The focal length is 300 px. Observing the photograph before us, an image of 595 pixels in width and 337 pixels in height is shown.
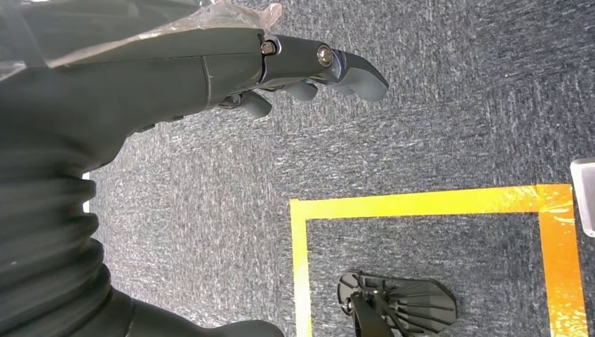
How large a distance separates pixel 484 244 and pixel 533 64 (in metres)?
0.33

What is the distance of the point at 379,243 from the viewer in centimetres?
66.3

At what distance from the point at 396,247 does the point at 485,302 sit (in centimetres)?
18.3

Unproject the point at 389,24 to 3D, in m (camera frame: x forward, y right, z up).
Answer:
(0.672, 0.201, 0.327)

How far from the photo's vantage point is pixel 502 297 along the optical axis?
0.53m

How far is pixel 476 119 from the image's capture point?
567 millimetres

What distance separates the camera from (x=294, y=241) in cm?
78.8

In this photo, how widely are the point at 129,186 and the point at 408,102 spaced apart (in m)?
1.15

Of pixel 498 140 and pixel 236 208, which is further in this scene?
pixel 236 208

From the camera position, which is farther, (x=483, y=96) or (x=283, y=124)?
(x=283, y=124)

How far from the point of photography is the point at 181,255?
41.10 inches

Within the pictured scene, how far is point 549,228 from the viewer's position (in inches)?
19.76

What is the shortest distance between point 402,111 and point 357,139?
0.380 ft

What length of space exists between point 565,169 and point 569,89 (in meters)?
0.13

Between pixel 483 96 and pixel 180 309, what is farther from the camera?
pixel 180 309

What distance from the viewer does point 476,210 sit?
0.56 meters

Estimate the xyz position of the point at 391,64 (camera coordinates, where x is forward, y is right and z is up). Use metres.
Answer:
(0.665, 0.203, 0.236)

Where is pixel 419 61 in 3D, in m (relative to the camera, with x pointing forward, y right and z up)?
(0.631, 0.252, 0.231)

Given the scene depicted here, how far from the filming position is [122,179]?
1.30 metres

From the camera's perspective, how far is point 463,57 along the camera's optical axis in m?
0.58

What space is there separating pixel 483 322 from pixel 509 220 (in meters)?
0.19
